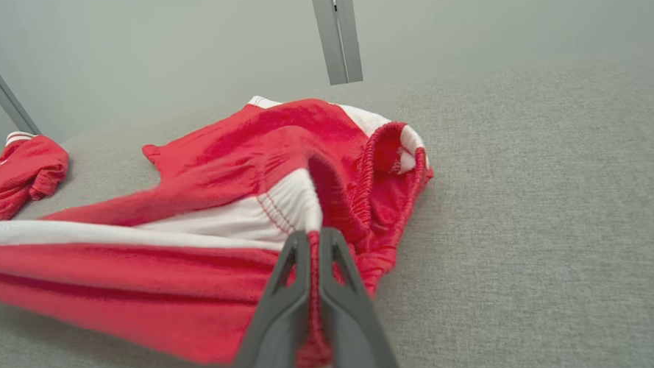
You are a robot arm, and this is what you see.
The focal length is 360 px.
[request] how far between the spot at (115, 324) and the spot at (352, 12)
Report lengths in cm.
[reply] ~68.5 centimetres
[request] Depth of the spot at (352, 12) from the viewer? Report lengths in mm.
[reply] ~702 millimetres
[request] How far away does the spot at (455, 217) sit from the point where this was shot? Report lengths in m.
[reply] ~0.220 metres
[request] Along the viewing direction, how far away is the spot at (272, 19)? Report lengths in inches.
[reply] ~29.1 inches
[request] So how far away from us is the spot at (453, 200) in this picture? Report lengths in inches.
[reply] ~9.1 inches
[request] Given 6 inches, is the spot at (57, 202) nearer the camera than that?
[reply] No
